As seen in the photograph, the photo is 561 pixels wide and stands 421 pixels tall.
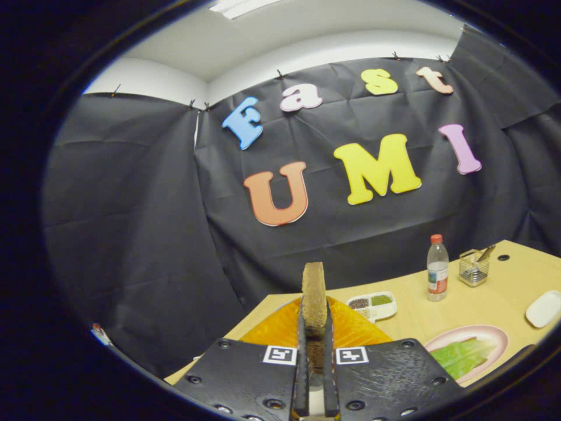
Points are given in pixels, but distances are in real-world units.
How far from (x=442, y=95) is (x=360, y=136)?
0.669 metres

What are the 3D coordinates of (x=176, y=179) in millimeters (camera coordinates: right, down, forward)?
(-563, -184, 868)

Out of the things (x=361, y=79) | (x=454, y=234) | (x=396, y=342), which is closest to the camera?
(x=396, y=342)

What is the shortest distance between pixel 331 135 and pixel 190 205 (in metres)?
0.803

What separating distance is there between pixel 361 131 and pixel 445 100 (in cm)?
61.5

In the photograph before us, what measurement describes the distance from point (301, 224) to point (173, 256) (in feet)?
2.092

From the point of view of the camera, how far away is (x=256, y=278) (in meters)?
0.933

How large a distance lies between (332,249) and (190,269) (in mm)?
687

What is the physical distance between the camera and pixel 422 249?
65.8cm

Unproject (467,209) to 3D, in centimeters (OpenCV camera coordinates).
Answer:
(88.2, -1.0, 56.7)

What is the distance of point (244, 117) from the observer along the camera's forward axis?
967 mm

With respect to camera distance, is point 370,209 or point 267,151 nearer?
point 370,209

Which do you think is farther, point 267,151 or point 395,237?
point 267,151

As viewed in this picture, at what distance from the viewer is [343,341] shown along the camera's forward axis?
0.226ft

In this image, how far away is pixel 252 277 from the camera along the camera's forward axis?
0.938 metres

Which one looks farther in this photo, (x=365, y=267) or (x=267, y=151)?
(x=267, y=151)

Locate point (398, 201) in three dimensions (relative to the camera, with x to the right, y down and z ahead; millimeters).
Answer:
(515, -49, 711)

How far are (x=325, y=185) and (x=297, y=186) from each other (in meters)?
0.127

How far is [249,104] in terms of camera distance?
958 mm

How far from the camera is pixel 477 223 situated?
539 mm

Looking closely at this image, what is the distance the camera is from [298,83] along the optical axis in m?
0.866

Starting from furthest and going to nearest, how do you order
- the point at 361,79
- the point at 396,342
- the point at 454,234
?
the point at 361,79 → the point at 454,234 → the point at 396,342

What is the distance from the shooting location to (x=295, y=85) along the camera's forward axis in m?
0.873
